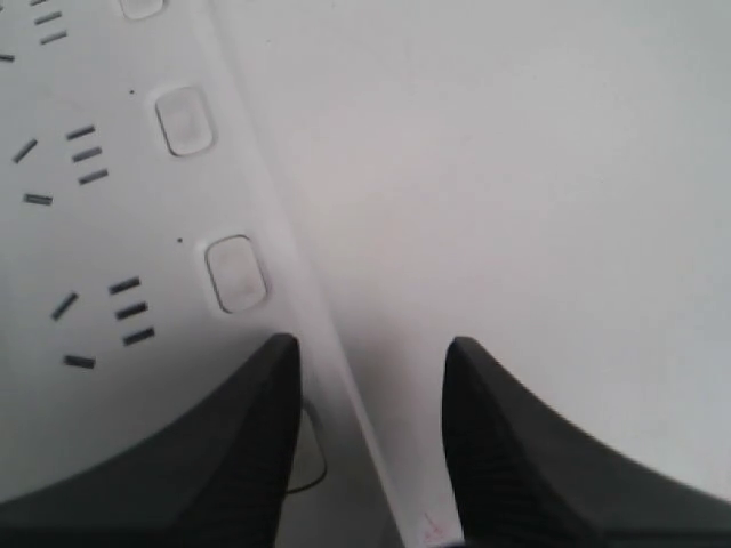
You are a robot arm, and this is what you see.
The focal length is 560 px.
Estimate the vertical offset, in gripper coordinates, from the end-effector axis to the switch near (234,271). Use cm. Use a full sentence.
The up/down offset of the switch near (234,271) from the tool axis, in the gripper frame, is 2.1 centimeters up.

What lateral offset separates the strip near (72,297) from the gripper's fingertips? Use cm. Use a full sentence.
The side offset from the fingertips to the strip near (72,297) works out to 6.8 centimeters to the left.

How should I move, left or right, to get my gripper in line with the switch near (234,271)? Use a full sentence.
Measured against the claw, the switch near (234,271) lies left.

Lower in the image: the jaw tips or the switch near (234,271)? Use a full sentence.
The jaw tips are lower in the image.

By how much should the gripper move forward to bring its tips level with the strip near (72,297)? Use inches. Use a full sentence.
The fingertips would draw even with the strip near (72,297) after a forward move of 0.7 inches.

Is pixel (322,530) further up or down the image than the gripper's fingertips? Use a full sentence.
In the image, pixel (322,530) appears further down.

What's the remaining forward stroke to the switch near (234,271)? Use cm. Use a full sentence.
Depth-wise, along the approach, the switch near (234,271) lies in front of the fingers by 2.5 centimeters.

